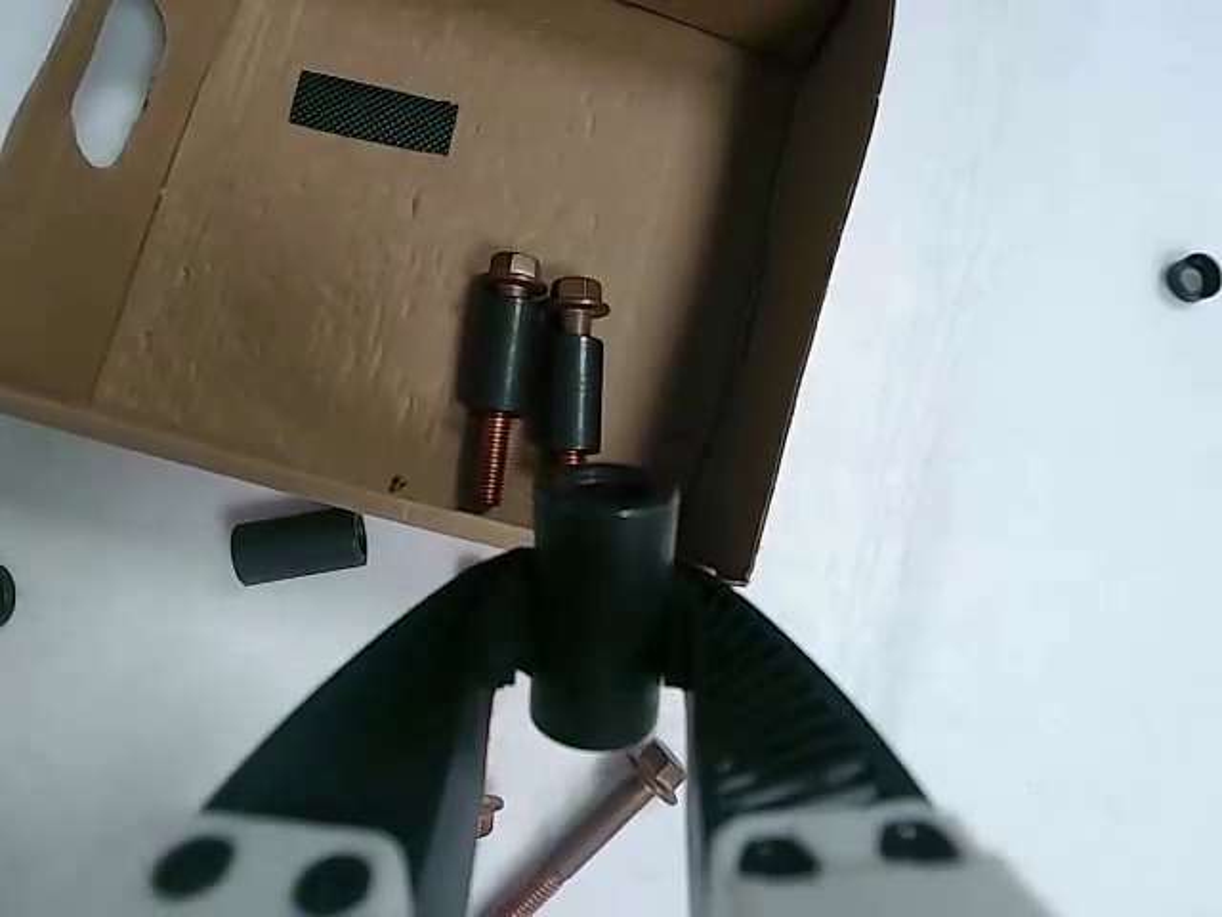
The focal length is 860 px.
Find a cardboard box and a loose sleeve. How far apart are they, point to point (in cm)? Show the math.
Cardboard box: at (268, 289), depth ≈ 25.8 cm
Loose sleeve: at (296, 551), depth ≈ 23.7 cm
Gap in the image plane ≈ 7.8 cm
Depth gap = 25.8 - 23.7 = 2.1 cm
Distance = √(gap in the image plane² + depth gap²) = √(7.8² + 2.1²) = 8.1 cm
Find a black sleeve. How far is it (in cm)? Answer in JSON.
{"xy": [602, 554], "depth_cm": 12.3}
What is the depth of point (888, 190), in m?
0.28
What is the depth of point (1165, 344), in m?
0.29
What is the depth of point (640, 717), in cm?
13.3
